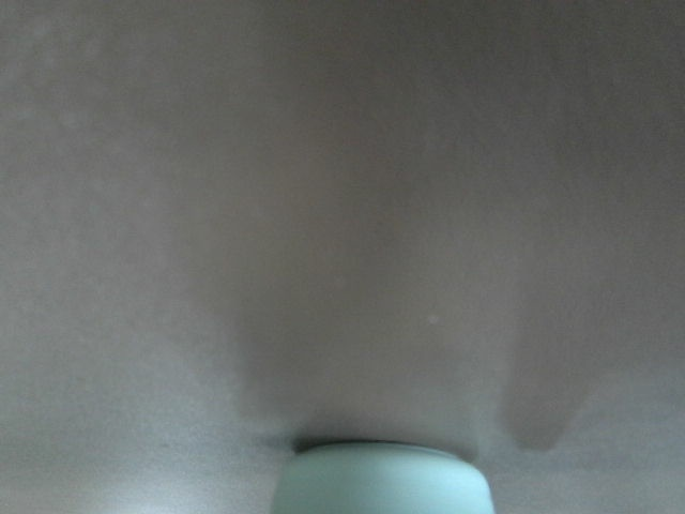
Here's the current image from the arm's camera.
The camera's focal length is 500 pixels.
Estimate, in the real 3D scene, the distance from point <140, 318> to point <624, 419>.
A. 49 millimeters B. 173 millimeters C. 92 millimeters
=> C. 92 millimeters
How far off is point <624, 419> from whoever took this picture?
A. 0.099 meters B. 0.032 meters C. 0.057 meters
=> A. 0.099 meters
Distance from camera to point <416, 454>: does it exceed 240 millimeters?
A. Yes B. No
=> B. No
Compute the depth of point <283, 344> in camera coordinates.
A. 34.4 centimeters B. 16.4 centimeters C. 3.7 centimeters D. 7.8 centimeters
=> D. 7.8 centimeters
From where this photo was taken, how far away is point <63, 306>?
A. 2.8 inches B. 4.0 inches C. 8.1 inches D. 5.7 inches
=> A. 2.8 inches
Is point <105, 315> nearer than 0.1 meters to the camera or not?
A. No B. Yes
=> B. Yes
